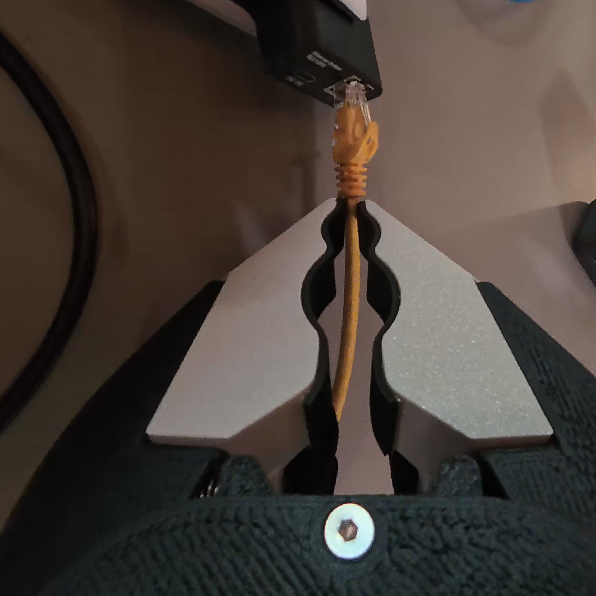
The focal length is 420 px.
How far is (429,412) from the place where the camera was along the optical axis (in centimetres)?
6.8

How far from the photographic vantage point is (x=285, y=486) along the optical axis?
0.164m

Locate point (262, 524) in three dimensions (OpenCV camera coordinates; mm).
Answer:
(-3, 26, 56)

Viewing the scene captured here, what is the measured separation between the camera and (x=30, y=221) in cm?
12.7

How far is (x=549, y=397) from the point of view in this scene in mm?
68

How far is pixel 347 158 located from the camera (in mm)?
139

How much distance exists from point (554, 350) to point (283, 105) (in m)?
0.127

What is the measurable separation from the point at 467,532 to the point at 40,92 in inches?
5.54

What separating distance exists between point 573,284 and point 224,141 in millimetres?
224

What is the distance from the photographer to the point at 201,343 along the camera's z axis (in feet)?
0.282

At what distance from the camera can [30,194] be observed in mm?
126

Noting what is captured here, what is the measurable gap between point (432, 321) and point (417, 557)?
4.3 centimetres

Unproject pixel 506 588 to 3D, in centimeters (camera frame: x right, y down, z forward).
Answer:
(2.3, 3.1, 4.8)

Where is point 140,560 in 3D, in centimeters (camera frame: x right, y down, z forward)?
(-1.7, 2.9, 5.5)

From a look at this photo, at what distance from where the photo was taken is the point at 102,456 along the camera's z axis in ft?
0.231

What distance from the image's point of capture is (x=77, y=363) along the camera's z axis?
135mm
